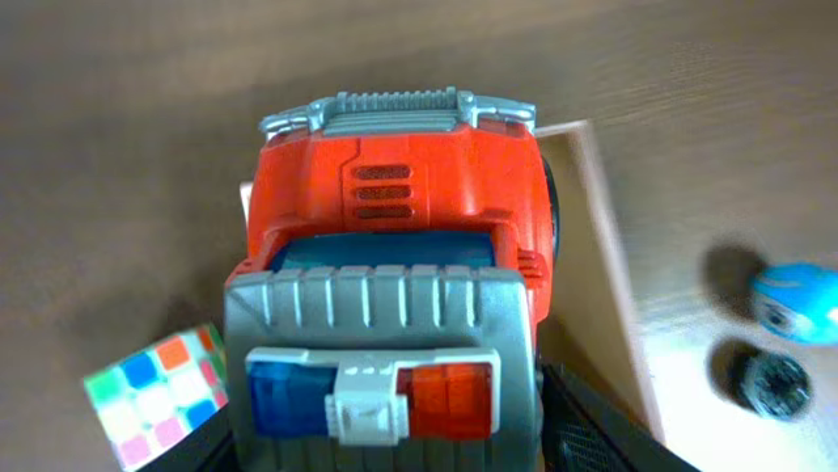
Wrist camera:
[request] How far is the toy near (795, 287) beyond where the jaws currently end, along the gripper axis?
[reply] The axial distance from the jaws to the toy near (795, 287) is 193 mm.
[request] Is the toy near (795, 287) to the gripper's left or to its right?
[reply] In the photo, the toy near (795, 287) is found to the right of the gripper.
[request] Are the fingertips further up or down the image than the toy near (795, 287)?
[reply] The fingertips are further down in the image.
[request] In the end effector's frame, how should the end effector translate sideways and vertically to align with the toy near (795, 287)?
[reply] Aligning the claw with the toy near (795, 287) in gripper coordinates takes 277 mm to the right and 98 mm down.
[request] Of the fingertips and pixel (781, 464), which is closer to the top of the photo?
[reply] The fingertips are nearer the top of the photo than pixel (781, 464).
